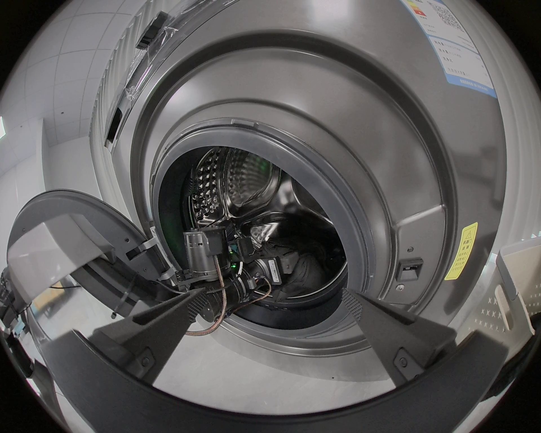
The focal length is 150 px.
<question>Looking at this photo, what's the depth of the spot at pixel [278, 199]? Roughly is fine.</question>
<answer>It's 44 centimetres away.</answer>
<question>Which one is more in the foreground, the spot at pixel [296, 337] or the spot at pixel [396, 225]?</question>
<answer>The spot at pixel [396, 225] is nearer the lens.</answer>
<question>What's the length of the vector from the spot at pixel [396, 225] to the spot at pixel [323, 298]? Roughly is fine.</question>
<answer>Estimated: 19 centimetres.</answer>
<question>What's the depth of the spot at pixel [323, 298] in this frame? Roughly is fine.</question>
<answer>It's 22 centimetres away.</answer>
<question>Find the depth of the spot at pixel [179, 214]. Roughly is fine.</question>
<answer>Close to 25 centimetres.</answer>
